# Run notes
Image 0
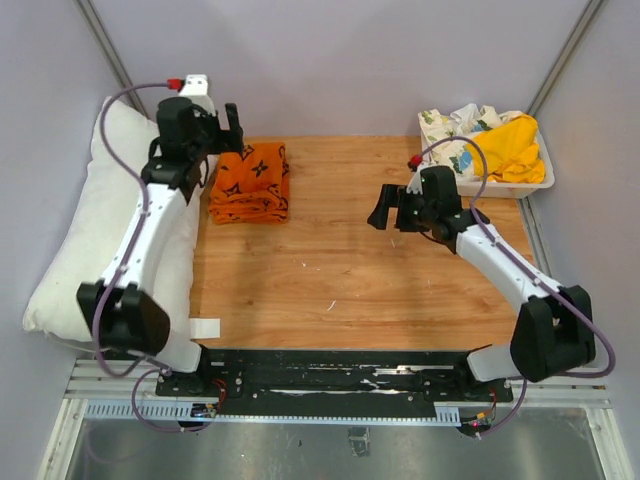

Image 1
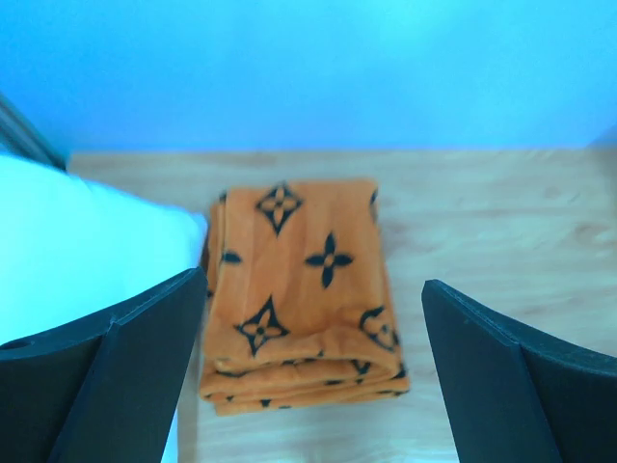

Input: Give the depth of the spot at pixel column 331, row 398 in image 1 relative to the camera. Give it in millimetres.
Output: approx. 391mm
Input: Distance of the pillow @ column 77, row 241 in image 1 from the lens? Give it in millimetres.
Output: approx. 309mm
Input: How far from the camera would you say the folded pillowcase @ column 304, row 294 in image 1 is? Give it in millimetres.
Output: approx. 408mm
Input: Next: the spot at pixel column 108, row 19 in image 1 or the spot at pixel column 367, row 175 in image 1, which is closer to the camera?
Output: the spot at pixel column 108, row 19 in image 1
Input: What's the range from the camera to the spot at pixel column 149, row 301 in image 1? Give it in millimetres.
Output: approx. 106mm
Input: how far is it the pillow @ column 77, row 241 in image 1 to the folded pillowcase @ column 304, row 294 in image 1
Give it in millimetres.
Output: approx. 218mm
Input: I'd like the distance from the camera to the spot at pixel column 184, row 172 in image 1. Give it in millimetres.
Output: approx. 536mm
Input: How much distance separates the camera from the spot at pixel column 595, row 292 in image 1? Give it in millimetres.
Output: approx. 503mm
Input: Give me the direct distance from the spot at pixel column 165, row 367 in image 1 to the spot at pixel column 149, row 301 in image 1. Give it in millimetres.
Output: approx. 22mm
